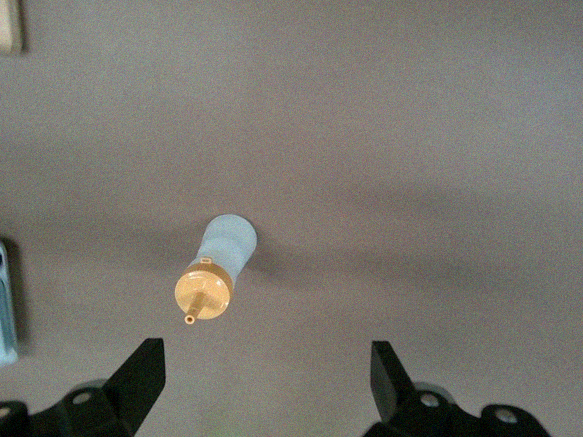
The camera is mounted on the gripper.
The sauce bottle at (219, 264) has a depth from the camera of 13.4 in.
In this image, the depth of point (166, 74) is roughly 16.5 in.
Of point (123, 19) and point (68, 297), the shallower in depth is point (123, 19).
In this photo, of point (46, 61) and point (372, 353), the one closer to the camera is point (372, 353).
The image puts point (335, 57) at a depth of 16.0 in.
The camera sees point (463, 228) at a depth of 18.3 in.
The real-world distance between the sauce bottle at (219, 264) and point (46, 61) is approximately 13.1 in.
